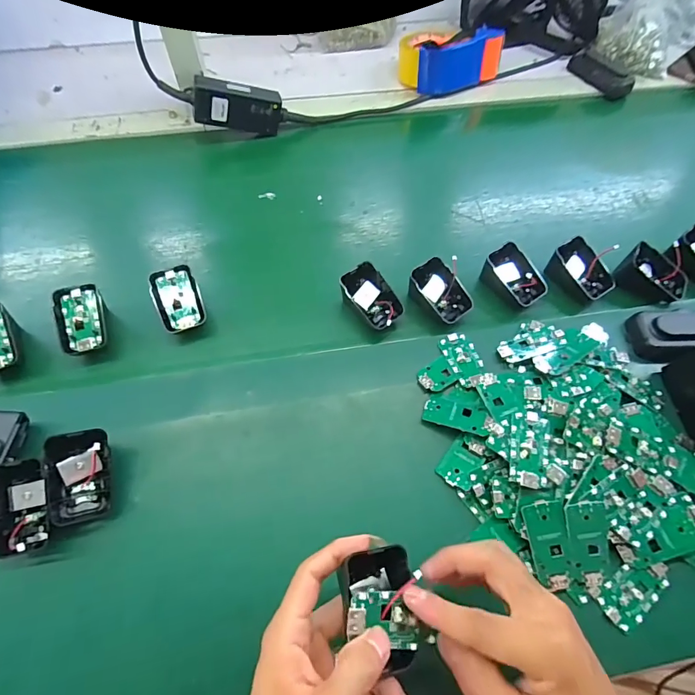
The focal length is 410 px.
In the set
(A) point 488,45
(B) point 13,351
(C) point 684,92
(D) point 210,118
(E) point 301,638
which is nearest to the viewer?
(E) point 301,638

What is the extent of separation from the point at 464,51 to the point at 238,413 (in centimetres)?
63.2

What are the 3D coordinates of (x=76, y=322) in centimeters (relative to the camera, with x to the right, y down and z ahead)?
(-27.0, -2.5, 41.2)

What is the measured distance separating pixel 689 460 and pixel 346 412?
0.303 m

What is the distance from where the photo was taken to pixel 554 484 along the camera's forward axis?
336mm

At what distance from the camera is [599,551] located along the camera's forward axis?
32.7 cm

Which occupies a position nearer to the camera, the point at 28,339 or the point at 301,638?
the point at 301,638

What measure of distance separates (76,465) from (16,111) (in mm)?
616

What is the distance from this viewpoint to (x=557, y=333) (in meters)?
0.413

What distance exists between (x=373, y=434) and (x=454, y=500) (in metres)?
0.089

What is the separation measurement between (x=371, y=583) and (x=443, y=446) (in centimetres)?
14.0

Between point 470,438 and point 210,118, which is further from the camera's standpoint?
point 210,118

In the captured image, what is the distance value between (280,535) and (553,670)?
0.693 ft

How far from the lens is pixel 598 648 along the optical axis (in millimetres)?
310

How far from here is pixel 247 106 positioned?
1.868 feet

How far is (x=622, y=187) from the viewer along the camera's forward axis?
567 millimetres

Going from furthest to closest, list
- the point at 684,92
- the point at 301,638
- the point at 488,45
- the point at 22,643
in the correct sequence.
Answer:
1. the point at 684,92
2. the point at 488,45
3. the point at 22,643
4. the point at 301,638

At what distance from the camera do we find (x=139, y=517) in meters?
0.342

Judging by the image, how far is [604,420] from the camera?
1.187ft

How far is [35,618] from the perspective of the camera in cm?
31.4

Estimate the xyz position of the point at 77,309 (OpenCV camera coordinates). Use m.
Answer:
(-0.271, -0.038, 0.415)

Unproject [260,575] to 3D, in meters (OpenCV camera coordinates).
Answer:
(-0.071, 0.185, 0.337)

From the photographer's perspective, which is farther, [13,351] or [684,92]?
[684,92]
